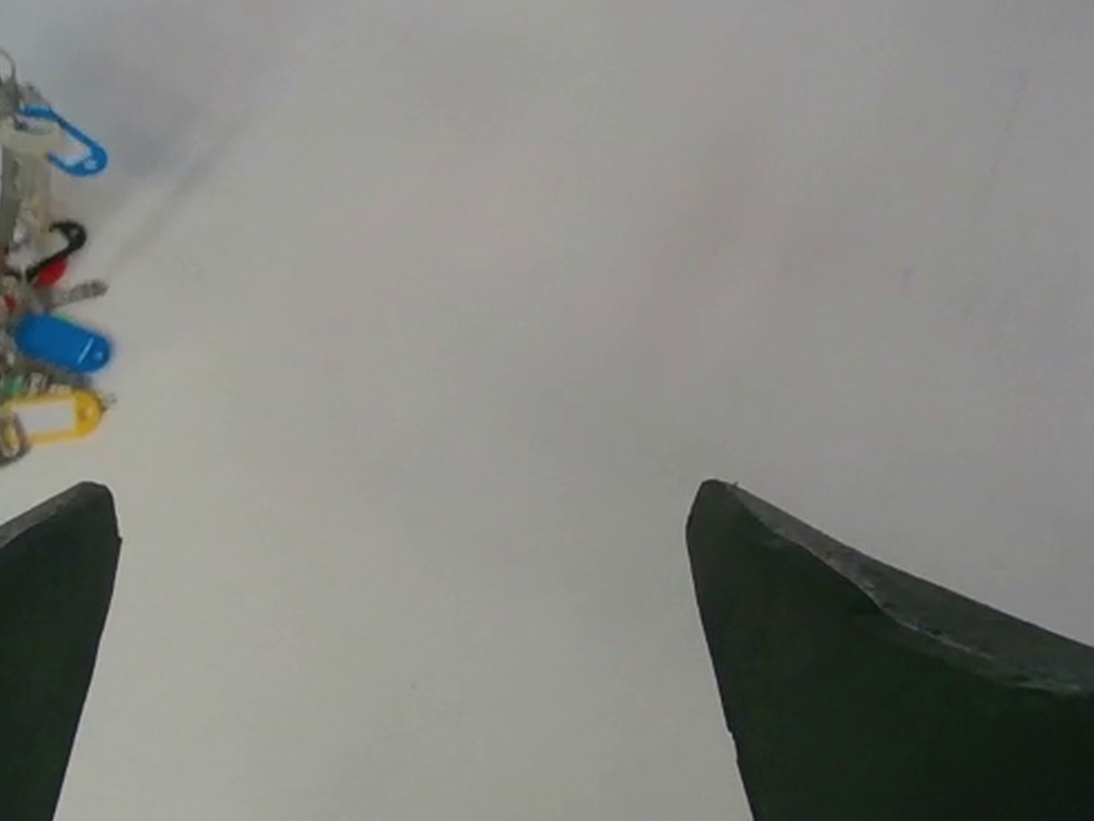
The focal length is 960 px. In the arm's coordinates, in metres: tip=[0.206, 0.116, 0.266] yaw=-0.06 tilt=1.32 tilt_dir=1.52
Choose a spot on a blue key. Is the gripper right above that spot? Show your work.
Blue key: at (67, 345)
Going straight down, the gripper lands at: (413, 698)
Offset right in the picture ≈ -0.166 m
Offset up in the picture ≈ 0.163 m
Picture right, in the arm's axes = (cos(yaw), sin(yaw)) = (cos(-0.06), sin(-0.06)) = (0.998, -0.060)
Picture up, in the arm's axes = (-sin(yaw), cos(yaw)) = (0.060, 0.998)
Move = offset right × picture right + offset up × picture up = -0.166 × (0.998, -0.060) + 0.163 × (0.060, 0.998) = (-0.156, 0.173) m
Target = tip + move = (0.206, 0.116) + (-0.156, 0.173) = (0.050, 0.289) m
Length of the move = √((-0.156)² + 0.173²) = 0.233 m
Lined up (within 0.02 m)? 0.233 ≥ 0.02, so no
